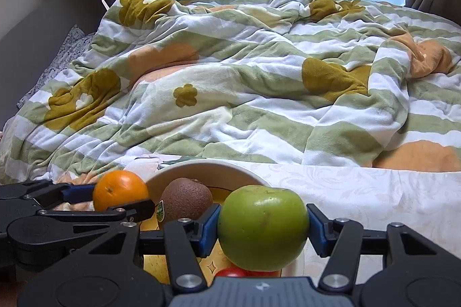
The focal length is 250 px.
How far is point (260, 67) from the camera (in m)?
0.613
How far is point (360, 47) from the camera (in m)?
0.656
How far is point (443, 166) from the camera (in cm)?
36.9
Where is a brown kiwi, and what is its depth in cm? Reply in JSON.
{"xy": [186, 198], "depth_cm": 21.6}
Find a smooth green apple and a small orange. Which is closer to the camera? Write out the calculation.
Smooth green apple: pixel (262, 225), depth ≈ 10.8 cm
Small orange: pixel (119, 187), depth ≈ 18.9 cm
Compare the depths: 10.8 < 18.9
Closer to the camera: smooth green apple
